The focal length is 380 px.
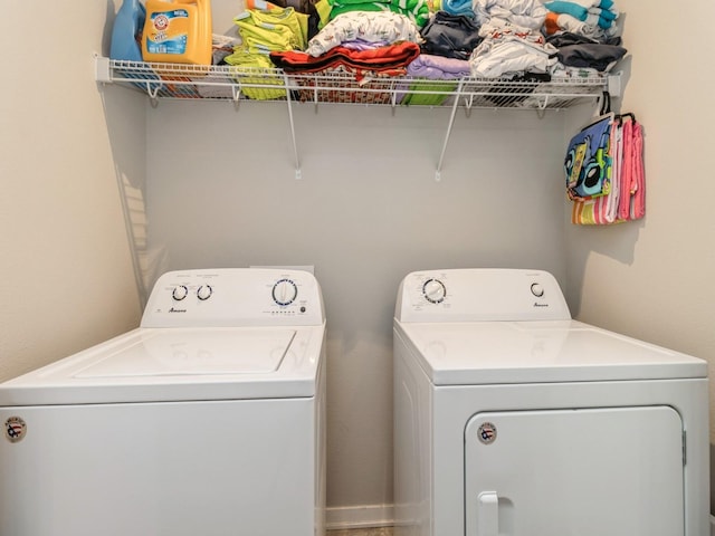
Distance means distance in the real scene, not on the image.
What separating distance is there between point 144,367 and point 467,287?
1.15 m

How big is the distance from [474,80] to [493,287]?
80 cm

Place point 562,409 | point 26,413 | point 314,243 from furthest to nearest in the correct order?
1. point 314,243
2. point 562,409
3. point 26,413

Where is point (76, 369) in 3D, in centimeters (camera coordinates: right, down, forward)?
(-67, 24, 90)

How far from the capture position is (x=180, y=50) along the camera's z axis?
1.36m

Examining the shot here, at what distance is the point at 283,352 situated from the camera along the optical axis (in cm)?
103

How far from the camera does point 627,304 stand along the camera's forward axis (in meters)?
1.44

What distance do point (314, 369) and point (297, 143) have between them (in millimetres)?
1197

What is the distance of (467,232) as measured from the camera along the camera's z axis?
1814 mm

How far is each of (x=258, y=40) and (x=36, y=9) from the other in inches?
25.5

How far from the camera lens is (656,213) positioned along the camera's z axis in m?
1.30

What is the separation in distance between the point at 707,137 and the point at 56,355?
6.58 feet

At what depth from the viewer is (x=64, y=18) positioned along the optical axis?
46.0 inches

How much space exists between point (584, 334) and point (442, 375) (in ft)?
2.24

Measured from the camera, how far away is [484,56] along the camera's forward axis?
1.38 meters

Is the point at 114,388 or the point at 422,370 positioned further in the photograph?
the point at 422,370

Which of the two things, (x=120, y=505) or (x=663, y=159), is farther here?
(x=663, y=159)

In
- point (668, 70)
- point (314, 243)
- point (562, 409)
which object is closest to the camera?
point (562, 409)

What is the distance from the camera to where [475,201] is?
1.82 m

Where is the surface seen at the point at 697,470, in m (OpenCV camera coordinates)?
(0.84, 0.50, 0.93)

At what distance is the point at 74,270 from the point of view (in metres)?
1.20

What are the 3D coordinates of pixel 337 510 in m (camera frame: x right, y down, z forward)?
(-0.09, 1.13, 1.76)

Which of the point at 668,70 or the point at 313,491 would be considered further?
the point at 668,70
